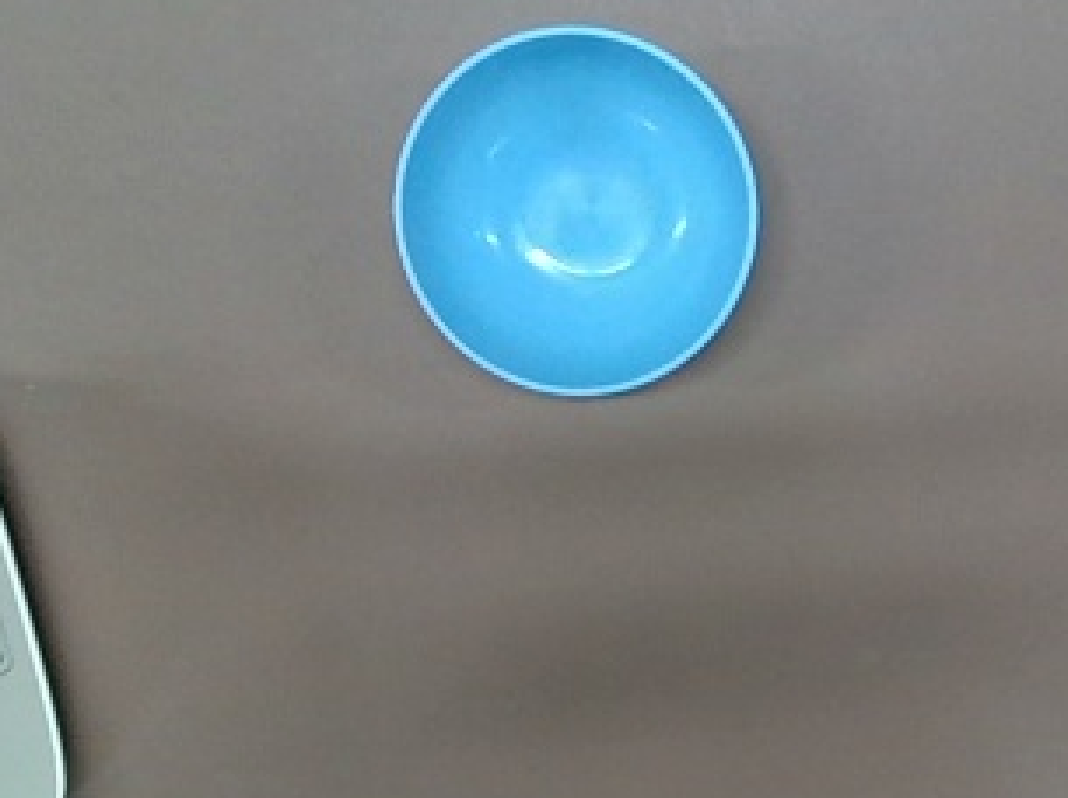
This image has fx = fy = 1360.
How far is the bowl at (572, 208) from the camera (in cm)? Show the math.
Actual size ≈ 13.4 cm
Opposite edges: (577, 29), (577, 393)
Size in pixels = 393 - 29 = 364 px
Depth = focal length × actual size / size in pixels = 1360 × 13.4 / 364 = 50.1 cm
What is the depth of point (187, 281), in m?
0.559
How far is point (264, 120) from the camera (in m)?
0.543
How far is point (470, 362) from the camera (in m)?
0.564
